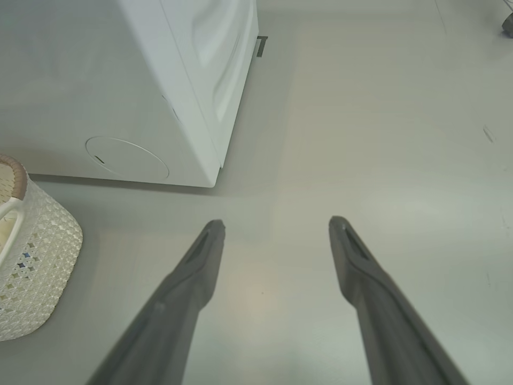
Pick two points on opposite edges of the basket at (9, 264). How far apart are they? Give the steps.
Real size ≈ 21.6 cm
Opposite edges: (9, 156), (9, 339)
Apparent size = 339 - 156 = 183 px
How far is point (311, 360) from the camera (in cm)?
31.8
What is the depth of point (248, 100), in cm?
53.7
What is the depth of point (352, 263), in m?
0.091
